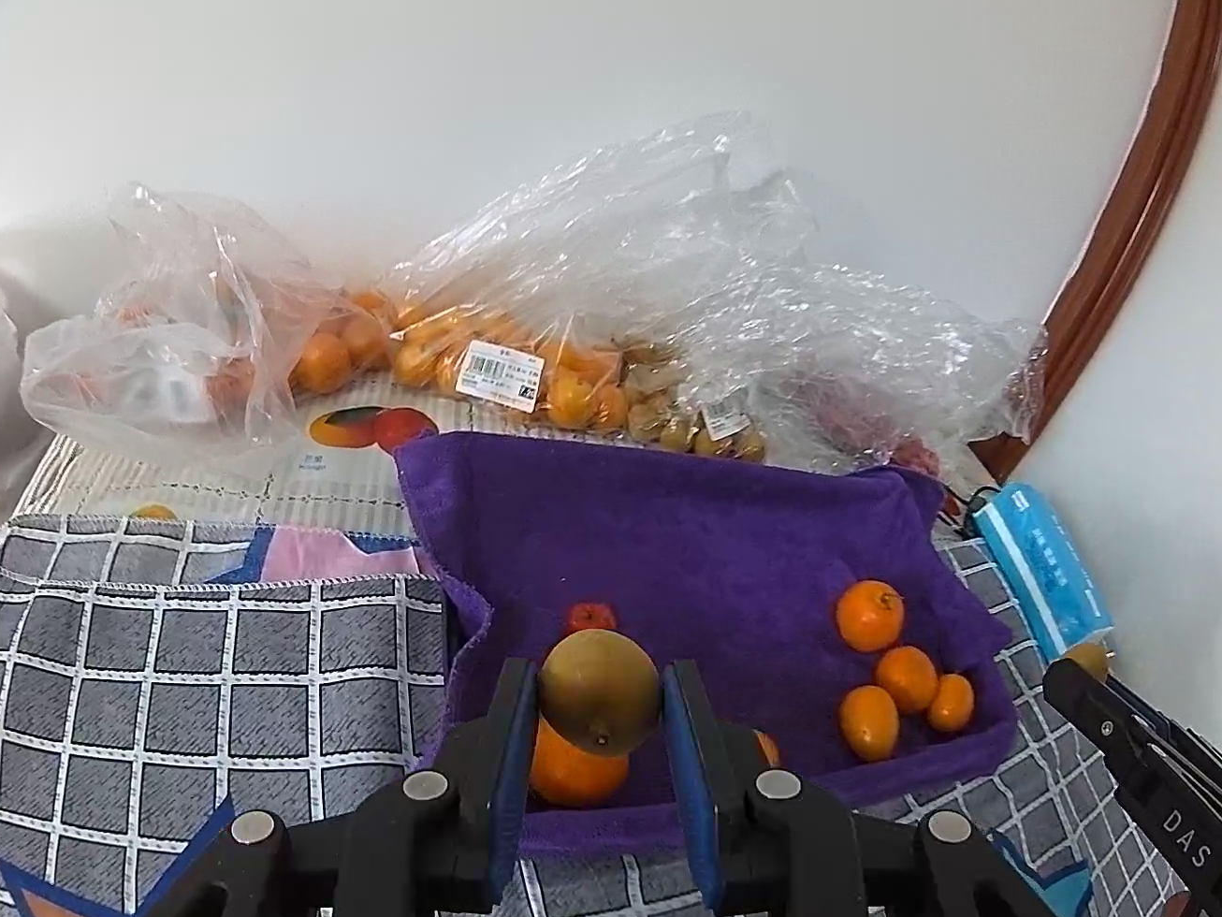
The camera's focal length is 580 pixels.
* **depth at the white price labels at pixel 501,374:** 14 inches
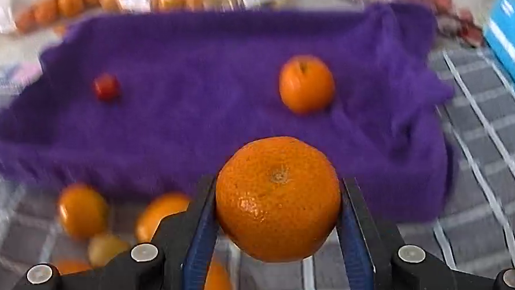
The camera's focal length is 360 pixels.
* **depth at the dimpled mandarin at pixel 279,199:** 4 inches
